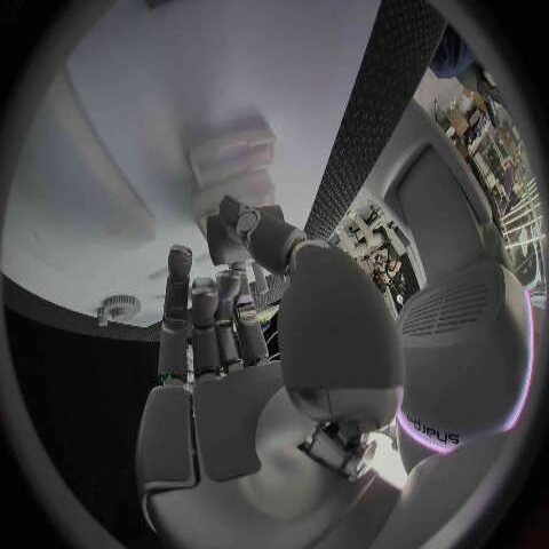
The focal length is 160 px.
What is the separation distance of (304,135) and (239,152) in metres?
0.06

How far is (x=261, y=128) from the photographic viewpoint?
3.47 inches

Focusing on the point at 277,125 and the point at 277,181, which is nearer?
the point at 277,125

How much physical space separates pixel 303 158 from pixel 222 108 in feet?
0.26

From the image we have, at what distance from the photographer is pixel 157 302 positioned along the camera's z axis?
0.734 ft

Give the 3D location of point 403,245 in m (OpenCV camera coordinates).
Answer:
(1.844, -0.323, 1.662)

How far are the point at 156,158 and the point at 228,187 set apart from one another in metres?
0.06

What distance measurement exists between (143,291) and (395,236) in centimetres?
250.7

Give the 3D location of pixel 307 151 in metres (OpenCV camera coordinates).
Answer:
(0.032, -0.086, 0.117)

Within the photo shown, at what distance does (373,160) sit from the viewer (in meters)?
0.16

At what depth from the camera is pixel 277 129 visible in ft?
0.30

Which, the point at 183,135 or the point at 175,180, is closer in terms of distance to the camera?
the point at 183,135

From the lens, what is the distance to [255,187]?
113 millimetres

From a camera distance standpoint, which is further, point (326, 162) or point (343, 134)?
point (326, 162)

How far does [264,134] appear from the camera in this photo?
0.09 m

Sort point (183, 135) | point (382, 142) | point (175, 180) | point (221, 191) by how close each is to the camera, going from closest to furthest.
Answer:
point (183, 135)
point (175, 180)
point (221, 191)
point (382, 142)

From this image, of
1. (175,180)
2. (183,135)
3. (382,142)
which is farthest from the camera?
(382,142)

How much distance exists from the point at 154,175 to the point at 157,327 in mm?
376

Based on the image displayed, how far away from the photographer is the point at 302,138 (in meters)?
0.10

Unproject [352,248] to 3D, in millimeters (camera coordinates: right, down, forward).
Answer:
(1258, -313, 2150)

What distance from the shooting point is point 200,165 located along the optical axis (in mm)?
84

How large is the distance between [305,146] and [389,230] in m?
2.37

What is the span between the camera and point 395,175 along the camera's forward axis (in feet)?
0.72
